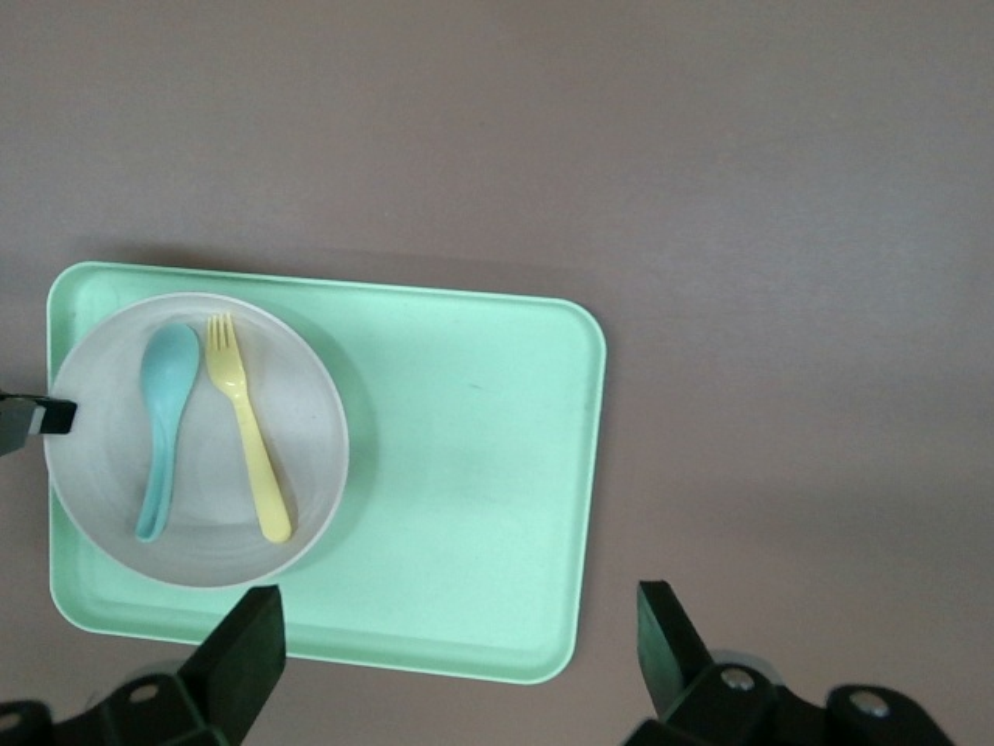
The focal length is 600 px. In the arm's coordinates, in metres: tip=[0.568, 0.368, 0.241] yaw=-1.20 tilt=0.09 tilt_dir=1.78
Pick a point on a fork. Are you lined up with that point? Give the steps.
Fork: pixel (222, 356)
Where the gripper would land: (514, 429)
Gap right in the image ≈ -0.187 m
Gap up in the image ≈ 0.051 m
Image right, in the arm's axes = (cos(yaw), sin(yaw)) = (cos(-1.20), sin(-1.20)) = (0.362, -0.932)
Image up, in the arm's axes = (-sin(yaw), cos(yaw)) = (0.932, 0.362)
Move = gap right * image right + gap up * image up = -0.187 * (0.362, -0.932) + 0.051 * (0.932, 0.362) = (-0.020, 0.193) m
Target = tip + move = (0.568, 0.368) + (-0.020, 0.193) = (0.548, 0.561) m
Distance to move = sqrt((-0.020)^2 + 0.193^2) = 0.194 m
Lined up (within 0.02 m)? 0.194 >= 0.02, so no
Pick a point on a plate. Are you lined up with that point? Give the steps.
Plate: pixel (212, 544)
Where the gripper would land: (514, 429)
Gap right in the image ≈ -0.211 m
Gap up in the image ≈ -0.080 m
Image right, in the arm's axes = (cos(yaw), sin(yaw)) = (cos(-1.20), sin(-1.20)) = (0.362, -0.932)
Image up, in the arm's axes = (-sin(yaw), cos(yaw)) = (0.932, 0.362)
Move = gap right * image right + gap up * image up = -0.211 * (0.362, -0.932) + (-0.080) * (0.932, 0.362) = (-0.151, 0.168) m
Target = tip + move = (0.568, 0.368) + (-0.151, 0.168) = (0.417, 0.536) m
Distance to move = sqrt((-0.151)^2 + 0.168^2) = 0.226 m
Lined up (within 0.02 m)? 0.226 >= 0.02, so no
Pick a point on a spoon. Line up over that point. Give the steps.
Spoon: pixel (171, 361)
Where the gripper would land: (514, 429)
Gap right in the image ≈ -0.218 m
Gap up in the image ≈ 0.049 m
Image right, in the arm's axes = (cos(yaw), sin(yaw)) = (cos(-1.20), sin(-1.20)) = (0.362, -0.932)
Image up, in the arm's axes = (-sin(yaw), cos(yaw)) = (0.932, 0.362)
Move = gap right * image right + gap up * image up = -0.218 * (0.362, -0.932) + 0.049 * (0.932, 0.362) = (-0.033, 0.221) m
Target = tip + move = (0.568, 0.368) + (-0.033, 0.221) = (0.535, 0.589) m
Distance to move = sqrt((-0.033)^2 + 0.221^2) = 0.223 m
Lined up before moving (within 0.02 m)? 0.223 >= 0.02, so no
